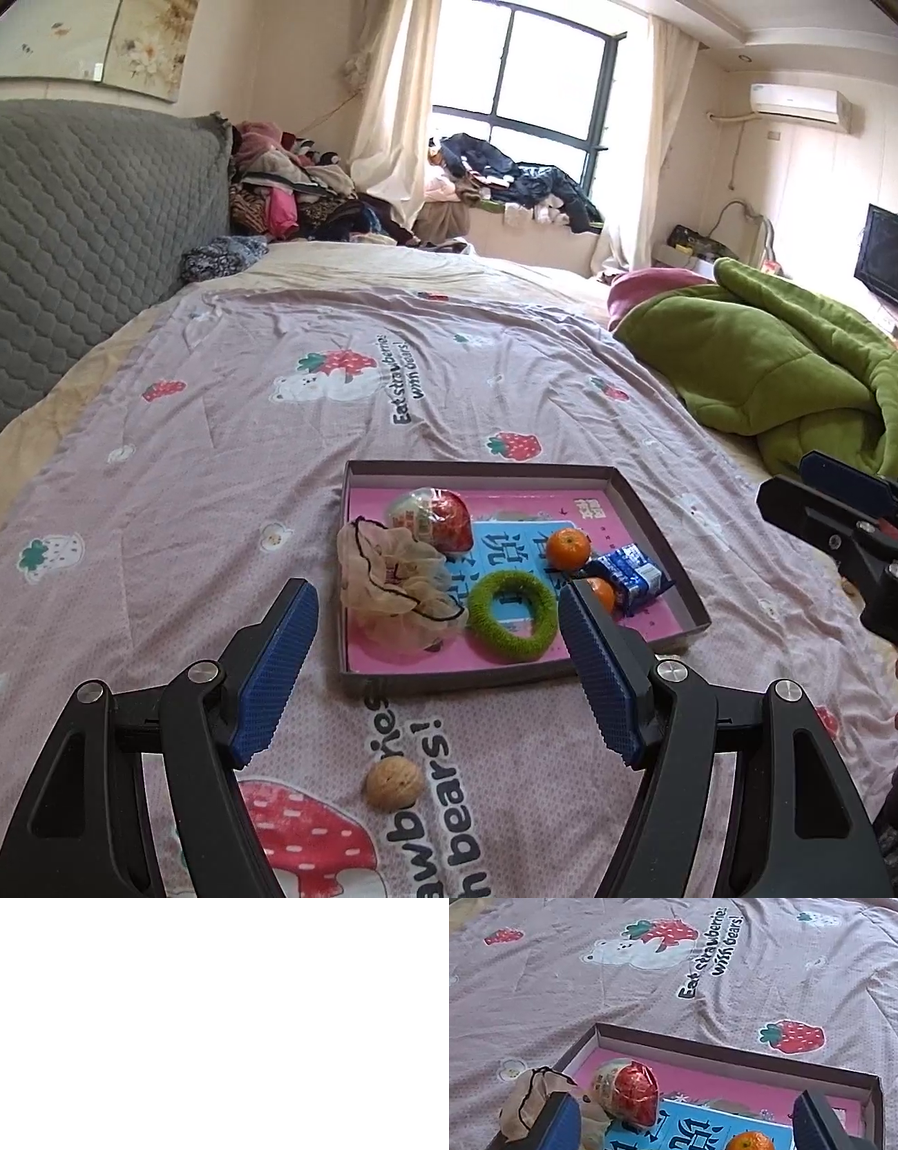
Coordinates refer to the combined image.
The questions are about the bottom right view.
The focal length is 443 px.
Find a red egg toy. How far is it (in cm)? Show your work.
Pixel: (630, 1091)
Endpoints: (616, 1119), (639, 1063)
Apparent size = √((639 − 616)² + (1119 − 1063)²) = 61 px
Actual size ≈ 5.3 cm
Distance from the camera = focal length × actual size / apparent size = 443 × 5.3 / 61 = 38.5 cm
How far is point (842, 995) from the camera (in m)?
0.545
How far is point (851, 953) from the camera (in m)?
0.625
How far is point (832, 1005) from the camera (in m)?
0.528
